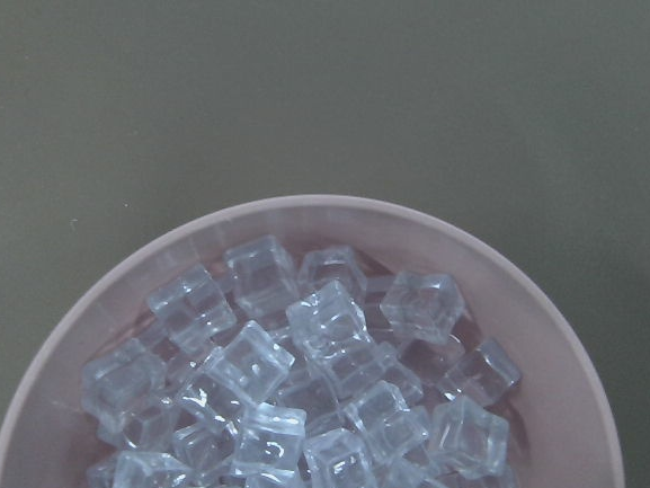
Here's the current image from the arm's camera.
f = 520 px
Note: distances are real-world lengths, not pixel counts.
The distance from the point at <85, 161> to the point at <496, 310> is 20.1 cm.
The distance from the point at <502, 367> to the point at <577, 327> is 9.3 cm.
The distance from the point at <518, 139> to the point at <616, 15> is 9.1 cm.
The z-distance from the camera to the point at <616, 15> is 28.9 cm.
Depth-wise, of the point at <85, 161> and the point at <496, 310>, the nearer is the point at <496, 310>.
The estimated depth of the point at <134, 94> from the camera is 25.7 cm.
